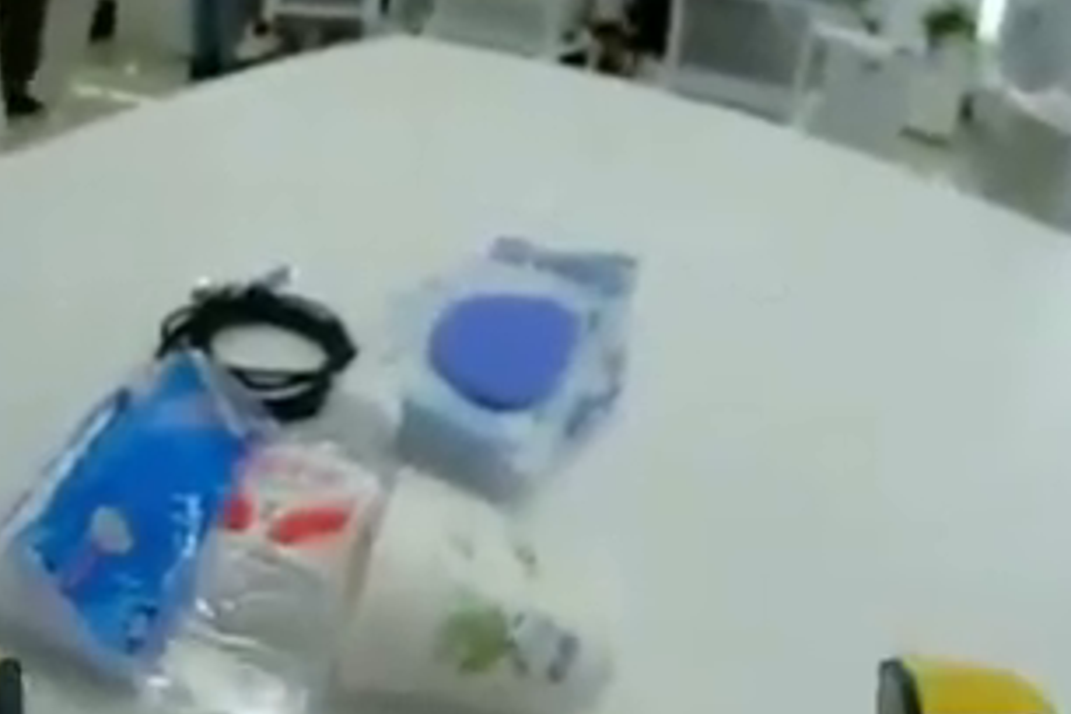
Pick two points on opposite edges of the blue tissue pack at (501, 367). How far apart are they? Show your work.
True size ≈ 11.7 cm
Opposite edges: (404, 357), (619, 381)
Size in pixels = sqrt((619 - 404)^2 + (381 - 357)^2) = 216 px
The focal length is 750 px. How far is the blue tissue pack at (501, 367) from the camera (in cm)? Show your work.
Depth = focal length * true size / size in pixels = 750 * 11.7 / 216 = 40.6 cm
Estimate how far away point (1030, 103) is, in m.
2.379
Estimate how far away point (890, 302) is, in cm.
53.3
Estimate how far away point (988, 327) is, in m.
0.518
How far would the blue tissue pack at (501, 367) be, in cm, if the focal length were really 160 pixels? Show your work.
Depth = focal length * true size / size in pixels = 160 * 11.7 / 216 = 8.7 cm
